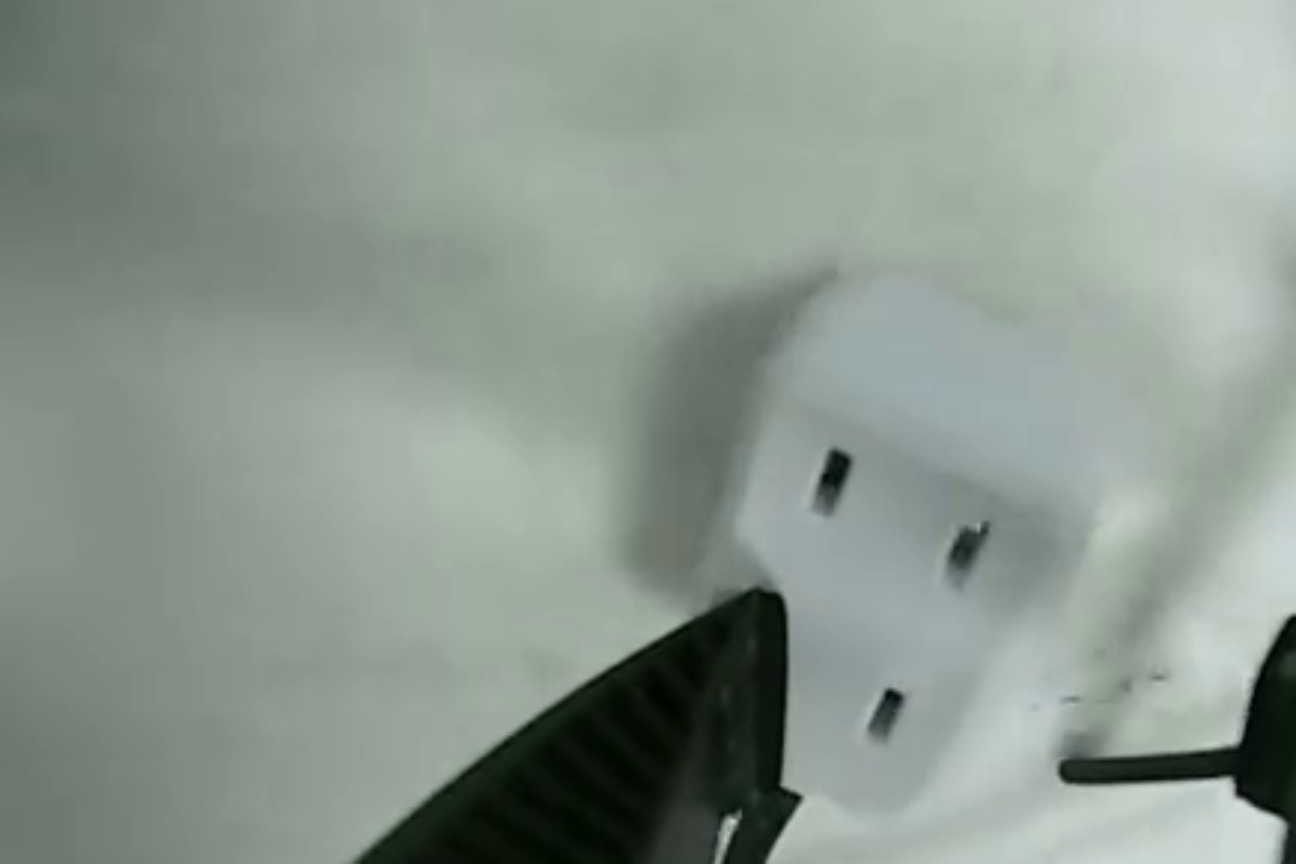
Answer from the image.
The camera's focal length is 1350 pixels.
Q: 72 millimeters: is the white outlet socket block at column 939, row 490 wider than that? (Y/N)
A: N.
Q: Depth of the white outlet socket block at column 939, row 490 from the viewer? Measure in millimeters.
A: Approximately 131 millimeters.
